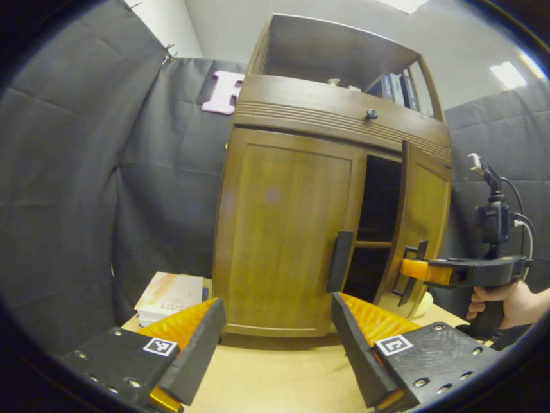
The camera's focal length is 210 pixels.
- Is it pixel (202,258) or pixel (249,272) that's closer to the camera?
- pixel (249,272)
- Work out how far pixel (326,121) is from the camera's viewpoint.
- approximately 27.1 centimetres
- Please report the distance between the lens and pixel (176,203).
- approximately 66.2 centimetres
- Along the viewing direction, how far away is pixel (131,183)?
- approximately 63.5 centimetres
